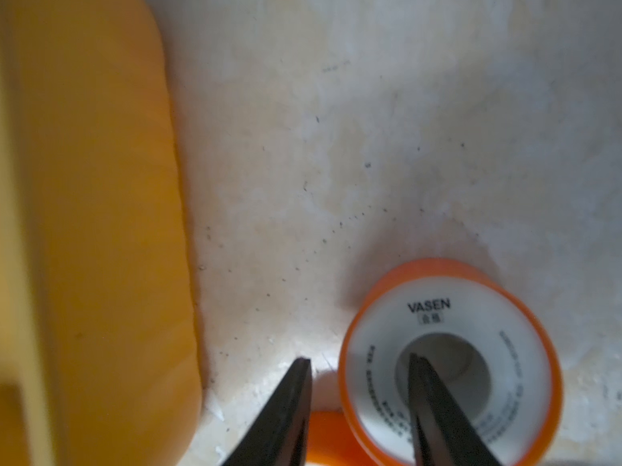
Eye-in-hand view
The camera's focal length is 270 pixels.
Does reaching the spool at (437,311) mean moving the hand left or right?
right
